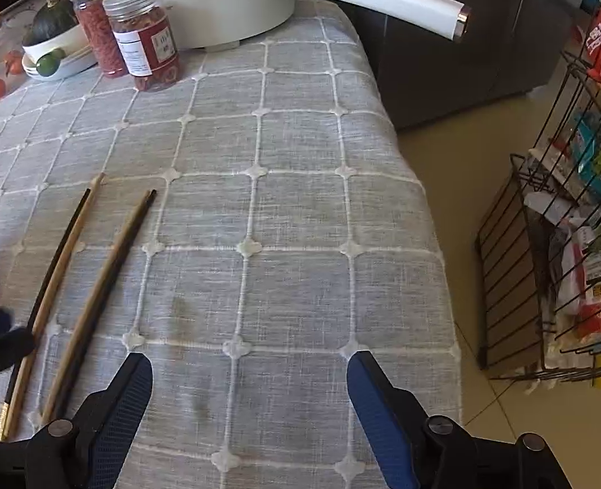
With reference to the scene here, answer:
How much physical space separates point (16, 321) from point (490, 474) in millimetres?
311

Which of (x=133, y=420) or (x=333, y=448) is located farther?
(x=333, y=448)

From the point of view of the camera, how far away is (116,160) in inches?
11.07

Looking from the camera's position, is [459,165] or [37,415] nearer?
[37,415]

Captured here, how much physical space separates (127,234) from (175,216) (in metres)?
0.040

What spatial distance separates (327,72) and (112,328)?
1.023 feet

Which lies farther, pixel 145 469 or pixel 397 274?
pixel 397 274

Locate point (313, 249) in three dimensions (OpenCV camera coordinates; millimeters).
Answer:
(9, 3, 237)

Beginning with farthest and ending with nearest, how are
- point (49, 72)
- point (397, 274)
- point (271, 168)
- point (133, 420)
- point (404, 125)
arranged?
1. point (404, 125)
2. point (49, 72)
3. point (271, 168)
4. point (397, 274)
5. point (133, 420)

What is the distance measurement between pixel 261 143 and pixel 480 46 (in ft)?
1.974

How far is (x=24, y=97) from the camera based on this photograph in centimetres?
35.0

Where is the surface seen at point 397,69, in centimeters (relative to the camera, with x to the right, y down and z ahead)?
(17.3, -29.7, 52.3)

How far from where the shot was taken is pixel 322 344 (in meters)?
0.204

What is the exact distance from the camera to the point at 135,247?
0.237 meters

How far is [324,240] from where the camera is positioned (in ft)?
0.785

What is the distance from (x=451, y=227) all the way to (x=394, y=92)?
26.5cm

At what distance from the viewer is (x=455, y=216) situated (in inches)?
24.44

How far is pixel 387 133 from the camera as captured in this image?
0.953ft

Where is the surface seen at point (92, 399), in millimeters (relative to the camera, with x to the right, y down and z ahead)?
(-57, 43, 77)

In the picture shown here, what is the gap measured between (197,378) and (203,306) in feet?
0.157

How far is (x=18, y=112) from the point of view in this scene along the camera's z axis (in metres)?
0.332

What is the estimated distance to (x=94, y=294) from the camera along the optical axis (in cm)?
21.3

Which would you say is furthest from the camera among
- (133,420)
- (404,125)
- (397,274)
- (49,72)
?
(404,125)
